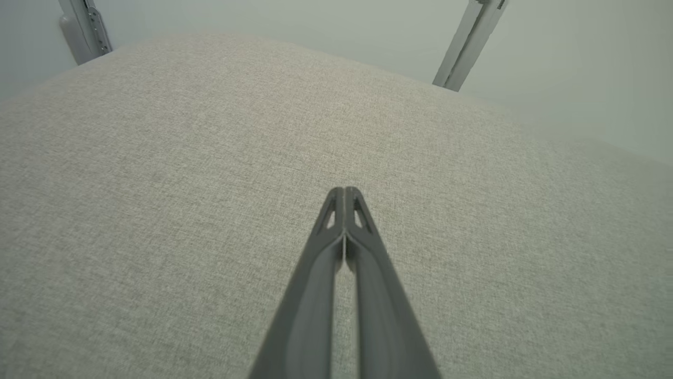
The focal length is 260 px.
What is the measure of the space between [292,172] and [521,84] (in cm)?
72.7

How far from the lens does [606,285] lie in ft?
0.60

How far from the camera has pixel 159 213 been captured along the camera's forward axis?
6.19 inches

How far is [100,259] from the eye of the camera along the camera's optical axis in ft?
0.44

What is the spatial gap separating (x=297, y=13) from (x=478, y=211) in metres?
0.64

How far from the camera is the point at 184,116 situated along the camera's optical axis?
0.22 meters

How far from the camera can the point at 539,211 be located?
0.733 ft

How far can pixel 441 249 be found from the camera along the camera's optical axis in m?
0.18

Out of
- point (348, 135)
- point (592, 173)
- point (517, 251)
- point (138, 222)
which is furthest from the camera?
point (592, 173)

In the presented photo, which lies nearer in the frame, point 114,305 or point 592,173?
point 114,305

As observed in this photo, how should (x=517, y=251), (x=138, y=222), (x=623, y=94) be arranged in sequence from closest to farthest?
(x=138, y=222), (x=517, y=251), (x=623, y=94)

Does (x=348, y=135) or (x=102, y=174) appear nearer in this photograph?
(x=102, y=174)

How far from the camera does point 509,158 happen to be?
27.3 cm

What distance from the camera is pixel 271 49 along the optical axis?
0.36 metres

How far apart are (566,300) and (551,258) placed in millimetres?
32

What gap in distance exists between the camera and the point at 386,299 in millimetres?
60

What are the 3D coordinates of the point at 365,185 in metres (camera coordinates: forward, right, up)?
(0.205, 0.021, -0.005)

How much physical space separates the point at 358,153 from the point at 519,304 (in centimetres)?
16.1

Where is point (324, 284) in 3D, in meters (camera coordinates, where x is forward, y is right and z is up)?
(0.066, -0.004, -0.028)

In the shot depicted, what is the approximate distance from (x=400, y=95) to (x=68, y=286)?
1.130ft

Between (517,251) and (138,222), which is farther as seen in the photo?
(517,251)

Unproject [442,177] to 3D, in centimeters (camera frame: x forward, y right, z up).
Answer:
(23.0, 9.3, 0.2)

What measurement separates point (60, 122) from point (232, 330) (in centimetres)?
22.0
